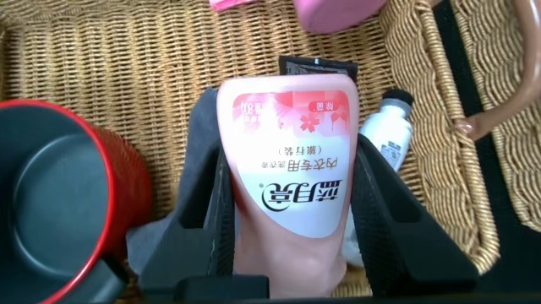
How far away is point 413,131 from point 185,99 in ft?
0.706

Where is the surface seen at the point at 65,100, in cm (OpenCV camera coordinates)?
(-20.1, -5.0, 27.2)

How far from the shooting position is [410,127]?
22.0 cm

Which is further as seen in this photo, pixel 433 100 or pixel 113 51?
pixel 113 51

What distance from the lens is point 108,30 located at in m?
0.282

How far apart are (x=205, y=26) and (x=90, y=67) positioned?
125 mm

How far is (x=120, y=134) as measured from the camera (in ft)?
0.866

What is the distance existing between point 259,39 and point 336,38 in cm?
7.7

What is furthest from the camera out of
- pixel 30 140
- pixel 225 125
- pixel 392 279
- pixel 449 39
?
pixel 449 39

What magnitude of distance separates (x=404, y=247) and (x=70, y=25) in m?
0.356

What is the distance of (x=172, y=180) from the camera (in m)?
0.256

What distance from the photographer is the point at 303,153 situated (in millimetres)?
92

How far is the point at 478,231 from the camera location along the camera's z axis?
18.3 cm

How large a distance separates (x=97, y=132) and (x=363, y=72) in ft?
0.781

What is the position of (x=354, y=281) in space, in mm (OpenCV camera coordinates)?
(63, 93, 193)

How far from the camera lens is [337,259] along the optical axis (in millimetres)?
112

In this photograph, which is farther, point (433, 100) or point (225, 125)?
point (433, 100)

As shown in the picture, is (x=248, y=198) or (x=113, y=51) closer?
(x=248, y=198)

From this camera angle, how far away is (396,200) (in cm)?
8.5

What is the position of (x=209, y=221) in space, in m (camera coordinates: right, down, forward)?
(-0.016, 0.020, 0.078)

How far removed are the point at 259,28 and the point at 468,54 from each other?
21.2cm

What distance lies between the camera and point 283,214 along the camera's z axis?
0.327 ft

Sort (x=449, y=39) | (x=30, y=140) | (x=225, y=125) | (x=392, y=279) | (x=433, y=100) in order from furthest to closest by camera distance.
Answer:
(x=449, y=39) → (x=30, y=140) → (x=433, y=100) → (x=225, y=125) → (x=392, y=279)
